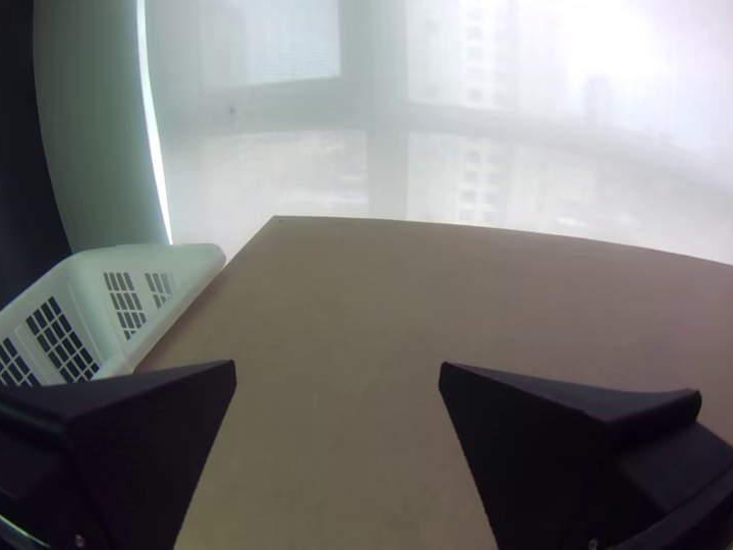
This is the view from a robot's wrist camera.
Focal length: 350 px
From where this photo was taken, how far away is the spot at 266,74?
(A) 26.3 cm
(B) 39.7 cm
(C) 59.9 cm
C
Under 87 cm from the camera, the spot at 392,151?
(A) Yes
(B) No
A
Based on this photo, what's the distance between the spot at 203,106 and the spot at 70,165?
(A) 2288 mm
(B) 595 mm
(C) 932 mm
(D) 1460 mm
B
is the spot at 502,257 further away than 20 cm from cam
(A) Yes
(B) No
A
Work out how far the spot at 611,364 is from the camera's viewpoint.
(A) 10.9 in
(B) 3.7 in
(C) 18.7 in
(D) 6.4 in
A
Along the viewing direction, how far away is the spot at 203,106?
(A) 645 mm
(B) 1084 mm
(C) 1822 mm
A
